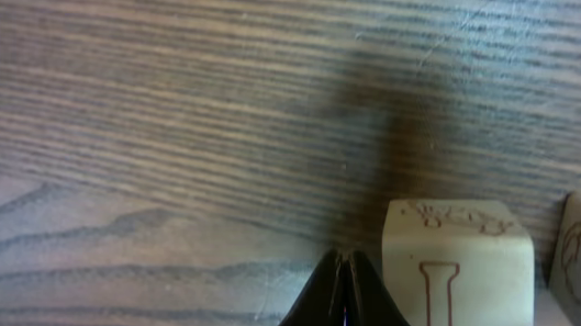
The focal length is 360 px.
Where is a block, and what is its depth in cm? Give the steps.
Location: (457, 243)
Endpoints: (383, 268), (533, 268)
Span in pixels = 533 − 383 = 150 px
True span ≈ 3.3 cm
Depth = focal length × true span ÷ span in pixels = 360 × 3.3 ÷ 150 = 7.9 cm
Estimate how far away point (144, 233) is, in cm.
12.2
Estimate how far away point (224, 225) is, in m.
0.116
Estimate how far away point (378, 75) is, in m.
0.102
